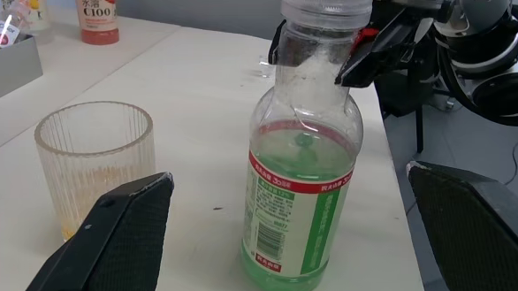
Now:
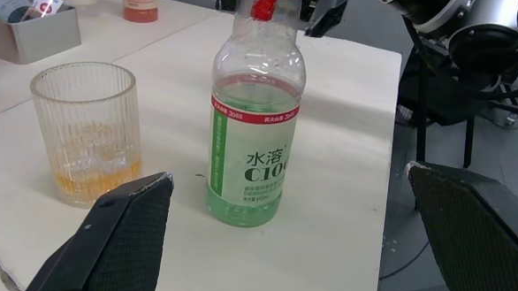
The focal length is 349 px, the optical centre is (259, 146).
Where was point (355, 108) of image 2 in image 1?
hidden
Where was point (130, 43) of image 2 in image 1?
[97, 69]
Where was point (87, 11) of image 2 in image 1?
[41, 36]
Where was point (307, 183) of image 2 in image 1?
hidden
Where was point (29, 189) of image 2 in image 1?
[33, 254]
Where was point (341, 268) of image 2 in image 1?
[387, 285]
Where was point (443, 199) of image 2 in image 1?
on the gripper
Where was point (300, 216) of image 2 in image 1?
hidden
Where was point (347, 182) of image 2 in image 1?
[363, 193]
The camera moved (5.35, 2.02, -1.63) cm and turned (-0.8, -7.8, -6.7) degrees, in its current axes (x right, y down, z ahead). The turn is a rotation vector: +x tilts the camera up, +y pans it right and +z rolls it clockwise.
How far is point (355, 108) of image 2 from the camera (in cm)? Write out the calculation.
Match in image 1: hidden, so can't triangulate
Estimated depth ≈ 46.6 cm
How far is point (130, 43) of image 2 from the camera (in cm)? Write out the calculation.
Match in image 1: (97, 69)
Lens distortion: small
Without the rotation = (97, 69) rotated by (0.8, 7.8, 6.7) degrees = (161, 53)
Shift in x = 161 - 130 = 31 px
Pixels from centre = 161 - 259 = -98 px
Depth = (focal length × move right - pixels from centre × move ahead) / shift = (349 × 5.35 - (-98) × (-1.63)) / 31 = (1867.15 - 159.74) / 31 = 1707.41 / 31 = 55.1 cm
